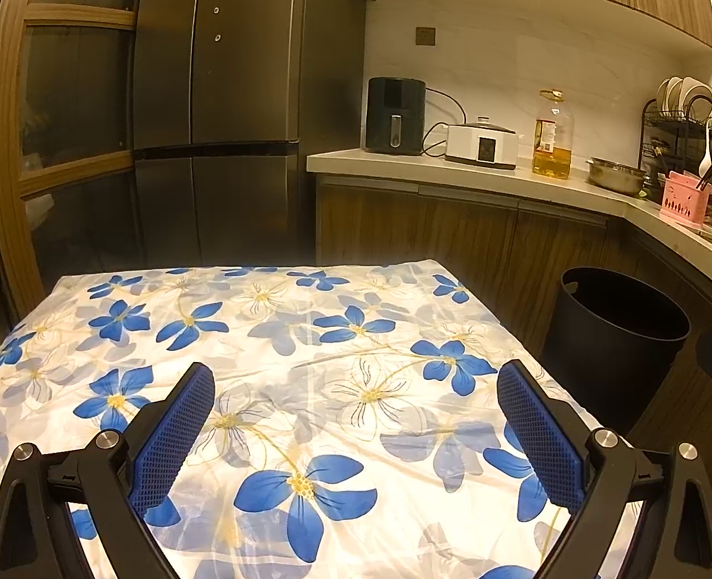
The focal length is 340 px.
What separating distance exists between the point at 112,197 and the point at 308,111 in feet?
2.912

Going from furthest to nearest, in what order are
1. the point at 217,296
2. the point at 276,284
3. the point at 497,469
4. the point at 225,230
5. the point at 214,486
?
the point at 225,230 → the point at 276,284 → the point at 217,296 → the point at 497,469 → the point at 214,486

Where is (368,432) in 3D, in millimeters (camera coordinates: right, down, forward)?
(11, 125, 284)

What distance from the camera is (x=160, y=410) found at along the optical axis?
80 mm

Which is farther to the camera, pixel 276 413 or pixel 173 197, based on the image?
pixel 173 197

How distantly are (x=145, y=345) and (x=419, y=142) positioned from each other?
1168mm

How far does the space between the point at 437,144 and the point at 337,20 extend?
639 mm

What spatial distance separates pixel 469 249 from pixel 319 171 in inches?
19.91

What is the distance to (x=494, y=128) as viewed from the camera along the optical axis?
1040mm

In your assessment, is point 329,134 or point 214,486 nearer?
point 214,486

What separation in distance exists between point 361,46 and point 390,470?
4.995ft

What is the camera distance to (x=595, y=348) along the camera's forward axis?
0.341m

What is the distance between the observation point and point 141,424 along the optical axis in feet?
0.239

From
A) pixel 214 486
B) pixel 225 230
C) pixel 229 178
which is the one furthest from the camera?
pixel 225 230

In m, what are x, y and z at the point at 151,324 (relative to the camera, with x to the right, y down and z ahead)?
(-0.269, 0.049, 0.397)

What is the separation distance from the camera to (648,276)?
64.4 centimetres

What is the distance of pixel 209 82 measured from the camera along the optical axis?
2.757 feet

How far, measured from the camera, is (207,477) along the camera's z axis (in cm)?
22.0

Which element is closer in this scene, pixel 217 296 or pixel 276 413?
pixel 276 413

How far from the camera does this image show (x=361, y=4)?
109.3cm

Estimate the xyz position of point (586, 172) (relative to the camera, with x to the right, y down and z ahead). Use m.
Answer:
(1.016, -0.501, 1.201)

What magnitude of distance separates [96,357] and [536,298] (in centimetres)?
108.9

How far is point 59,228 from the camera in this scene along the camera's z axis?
0.893 meters
